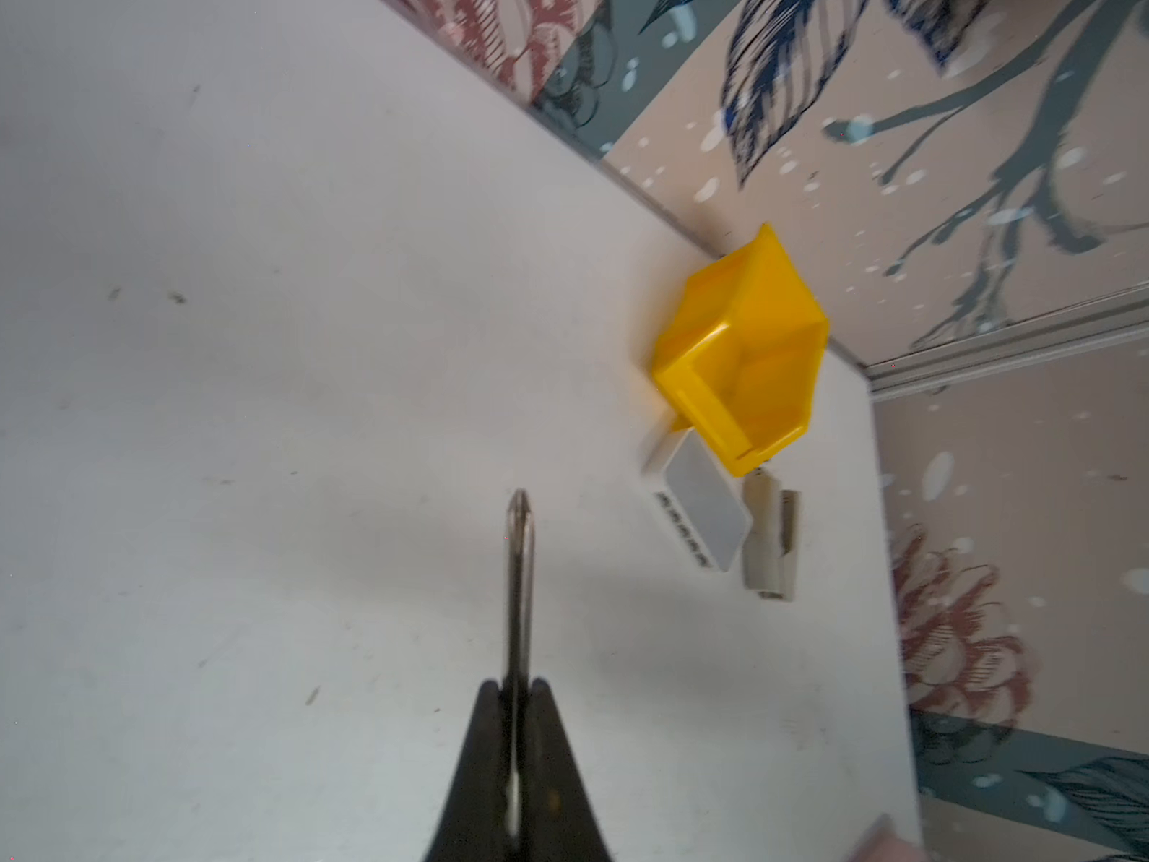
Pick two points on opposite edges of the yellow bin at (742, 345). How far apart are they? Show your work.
Actual size ≈ 16.9 cm
Edge pixels: (692, 276), (804, 433)
Size in pixels = √((804 − 692)² + (433 − 276)²) = 193 px
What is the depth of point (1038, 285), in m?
0.559
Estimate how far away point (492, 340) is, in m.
0.342
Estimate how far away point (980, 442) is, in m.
0.635
